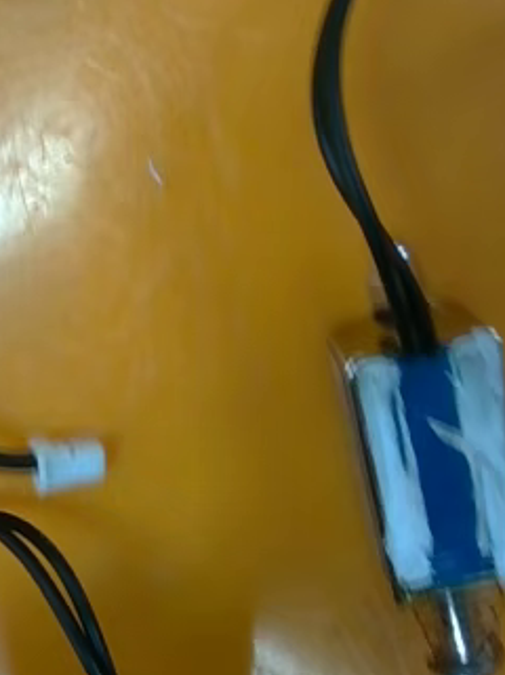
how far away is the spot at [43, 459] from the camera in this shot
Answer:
~4 inches
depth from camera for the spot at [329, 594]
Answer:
~4 inches
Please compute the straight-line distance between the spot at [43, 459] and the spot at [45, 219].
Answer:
~1 inch
